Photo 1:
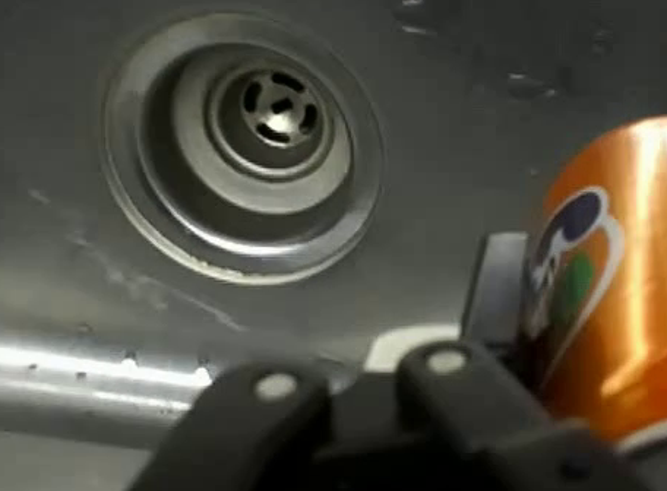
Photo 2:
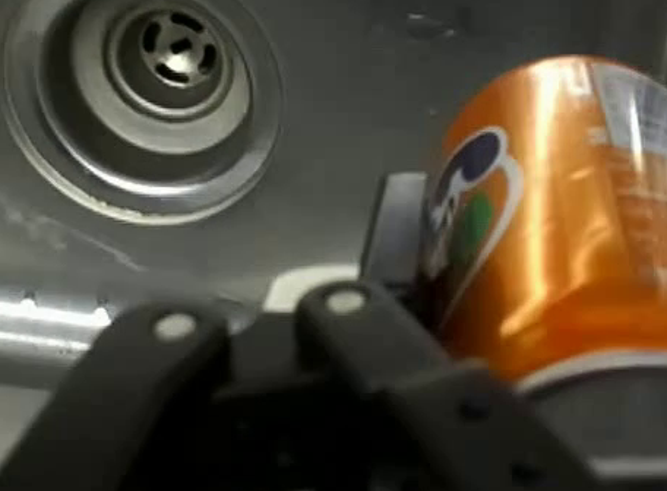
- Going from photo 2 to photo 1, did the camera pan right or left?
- left
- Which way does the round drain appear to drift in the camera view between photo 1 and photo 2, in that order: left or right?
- left
